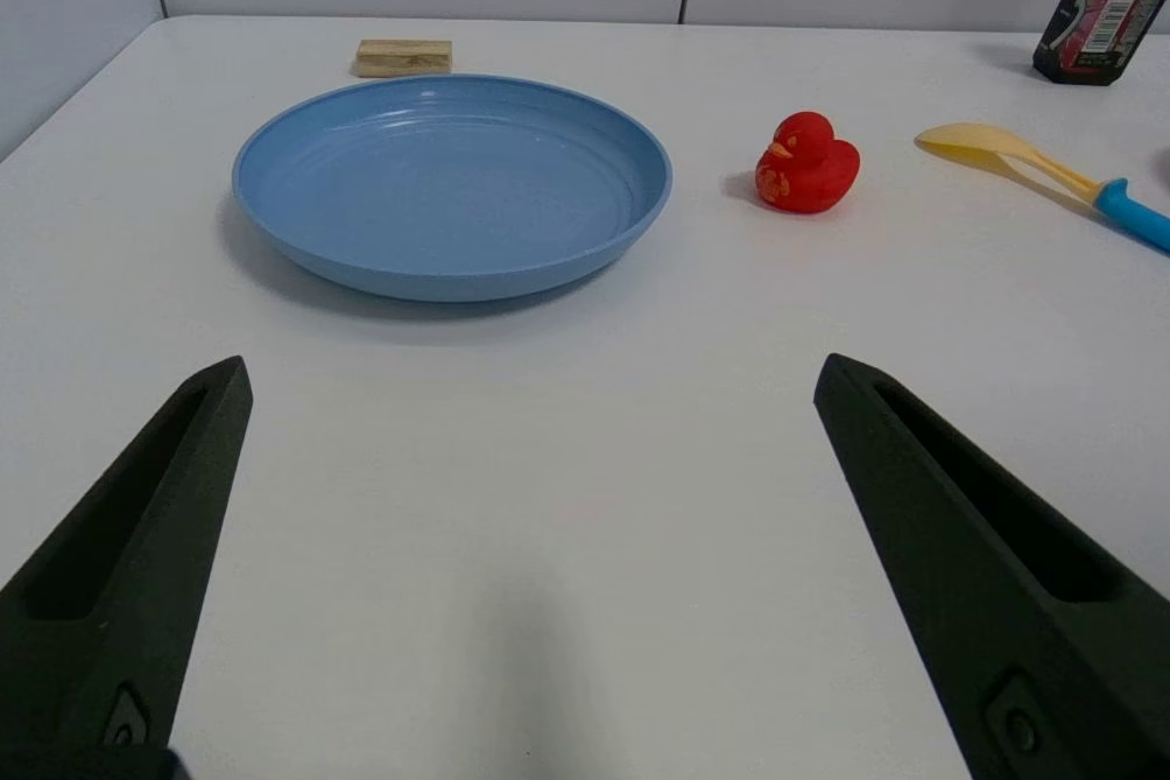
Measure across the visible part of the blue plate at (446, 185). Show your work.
Real span ≈ 19.3 cm
Edge pixels: (233, 188), (669, 188)
Span in pixels = 669 − 233 = 436 px
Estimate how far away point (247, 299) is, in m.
0.31
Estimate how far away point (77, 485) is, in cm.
23.7
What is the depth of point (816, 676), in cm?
19.0
